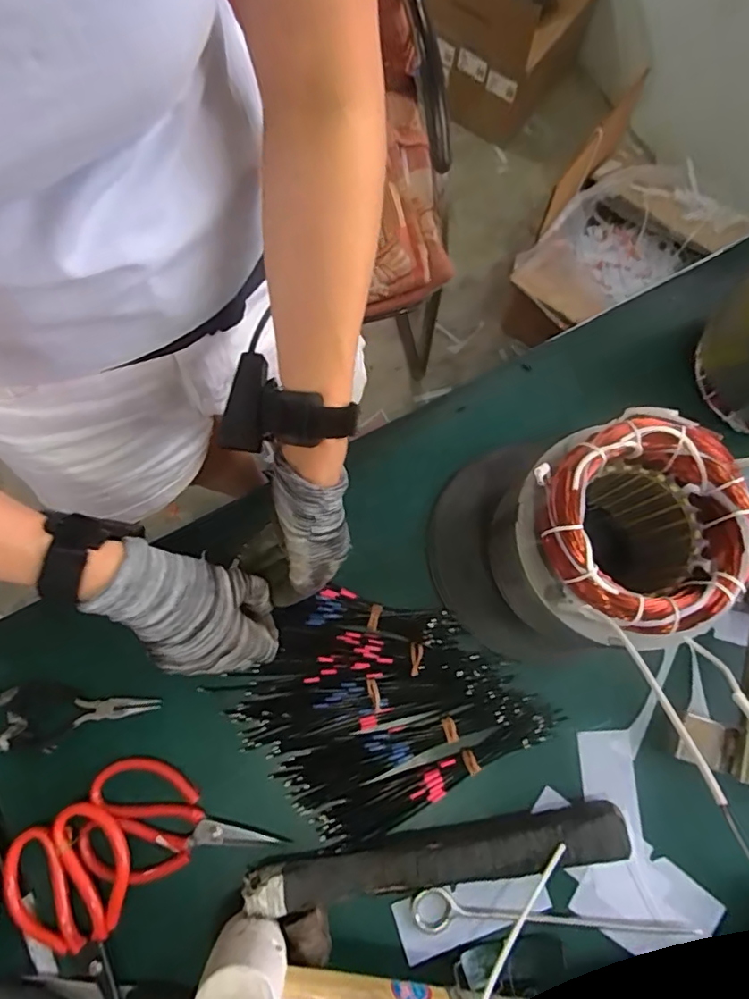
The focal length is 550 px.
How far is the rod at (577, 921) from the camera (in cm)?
43.2
